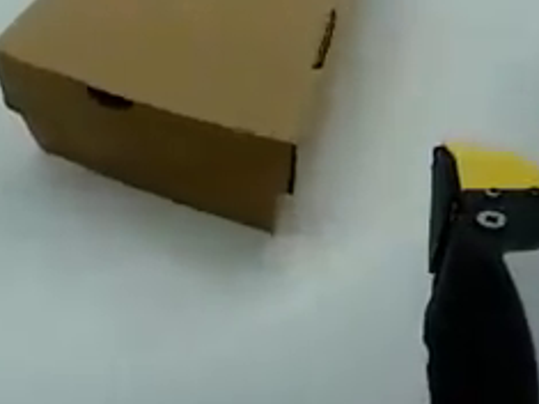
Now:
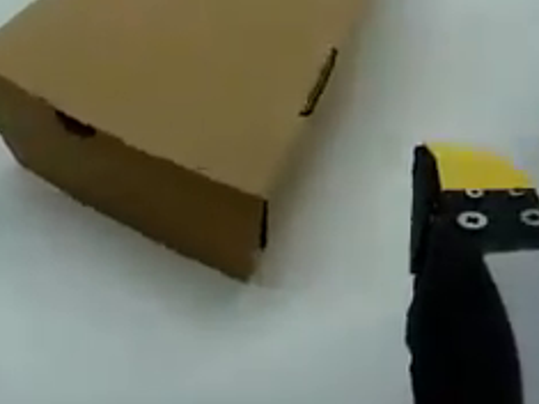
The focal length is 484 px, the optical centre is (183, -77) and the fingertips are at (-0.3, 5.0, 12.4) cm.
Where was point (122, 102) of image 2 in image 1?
[149, 74]
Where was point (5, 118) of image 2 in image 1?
[30, 102]
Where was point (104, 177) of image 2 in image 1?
[130, 149]
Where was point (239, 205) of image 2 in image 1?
[267, 155]
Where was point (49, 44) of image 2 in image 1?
[70, 29]
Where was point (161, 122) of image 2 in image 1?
[188, 89]
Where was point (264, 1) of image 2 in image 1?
out of view
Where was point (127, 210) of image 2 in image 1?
[151, 177]
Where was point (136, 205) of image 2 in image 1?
[161, 171]
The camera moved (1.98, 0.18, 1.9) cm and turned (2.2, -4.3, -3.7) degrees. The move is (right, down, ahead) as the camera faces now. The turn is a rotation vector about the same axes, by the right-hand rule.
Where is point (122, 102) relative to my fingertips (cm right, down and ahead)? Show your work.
Same point in image 1: (149, 74)
Lens distortion: small
With the camera's turn undone = (149, 74) rotated by (-2.2, 4.3, 3.7) degrees = (175, 93)
Parallax in x = 175 − 122 = 53 px
Pixels from centre = 175 − 183 = -8 px
Depth = (focal length × move right − pixels from centre × move ahead) / parallax = (484 × 1.98 − (-8) × 1.9) / 53 = (958.32 − (-15.2)) / 53 = 973.52 / 53 = 18.4 cm
Right of the camera ≈ -2.4 cm
Down from the camera ≈ 7.1 cm
Offset = (right, down, depth) − fingertips = (-2.4, 7.1, 18.4) − (-0.3, 5.0, 12.4) = (-2.1, 2.1, 6.0) cm
If I closed now, would that point be between the fingertips? no
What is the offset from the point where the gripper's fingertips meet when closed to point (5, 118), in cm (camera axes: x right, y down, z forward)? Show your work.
Same point in image 1: (30, 102)
Lens distortion: too large to triangulate
Estimated depth ≈ 21.4 cm
Right of the camera ≈ -8.8 cm
Down from the camera ≈ 9.6 cm
Offset = (right, down, depth) − fingertips = (-8.8, 9.6, 21.4) − (-0.3, 5.0, 12.4) = (-8.5, 4.6, 9.0) cm
If I closed now, would that point be between the fingertips? no
